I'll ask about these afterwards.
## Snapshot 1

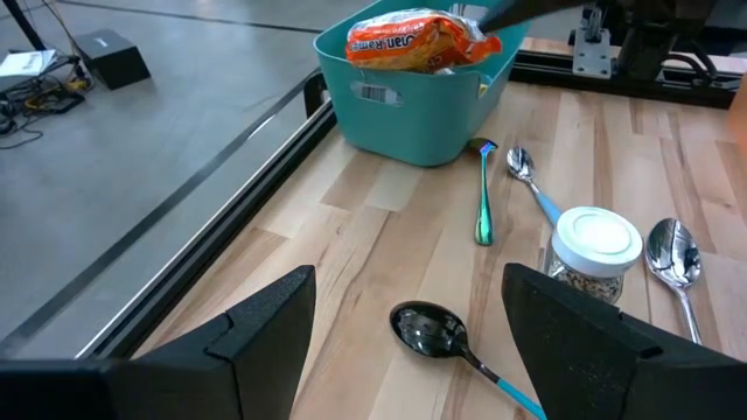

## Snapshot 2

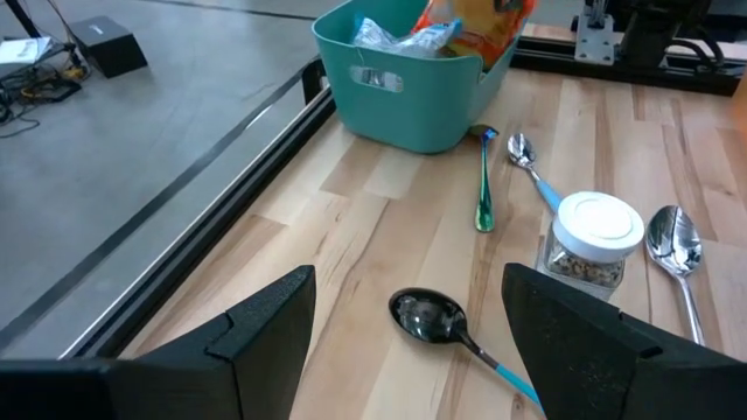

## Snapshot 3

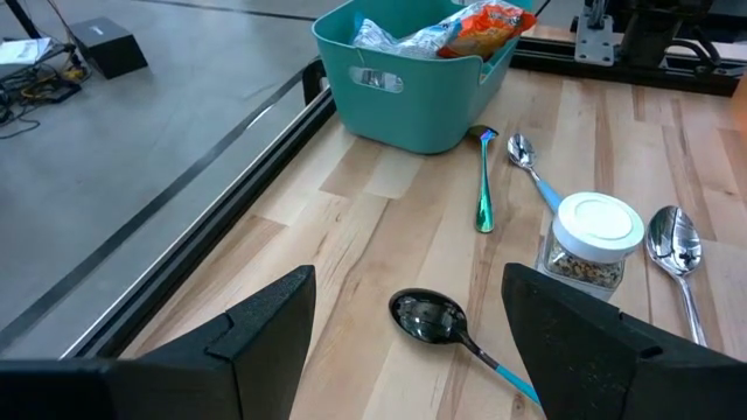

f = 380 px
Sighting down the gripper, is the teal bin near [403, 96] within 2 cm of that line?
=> no
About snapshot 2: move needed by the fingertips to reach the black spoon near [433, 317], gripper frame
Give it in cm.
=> 3.0 cm right, 10.9 cm down and 13.5 cm forward, gripper frame.
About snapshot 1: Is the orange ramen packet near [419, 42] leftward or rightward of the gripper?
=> Going by the photo, right.
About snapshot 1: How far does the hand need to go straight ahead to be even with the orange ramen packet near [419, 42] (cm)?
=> 24.0 cm along the approach axis.
